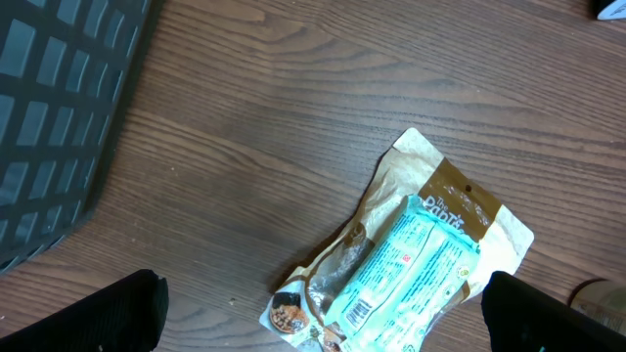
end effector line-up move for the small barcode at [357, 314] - Right 0.04 m / down 0.14 m
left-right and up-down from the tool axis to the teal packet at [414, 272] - Right 0.08 m / down 0.11 m
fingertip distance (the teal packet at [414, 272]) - 0.18 m
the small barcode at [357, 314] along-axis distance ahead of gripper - 0.11 m
